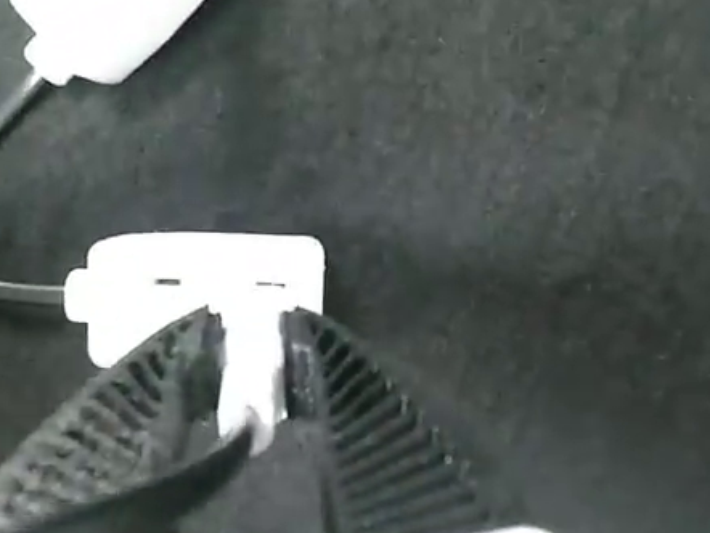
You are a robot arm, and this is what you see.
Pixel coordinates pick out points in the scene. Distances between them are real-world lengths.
How far is pixel column 386, row 7 away from pixel column 248, row 169? Don't use digits.
Answer:
five centimetres
How far is pixel column 134, row 292 away from pixel column 379, row 463? Don't use digits.
Answer:
seven centimetres
How far is pixel column 460, row 431 away from pixel column 174, row 267? Don't use digits.
Answer:
seven centimetres
Please tell me the depth of pixel column 134, row 146 as seen from the camera. Don't use digits.
Answer:
seventeen centimetres
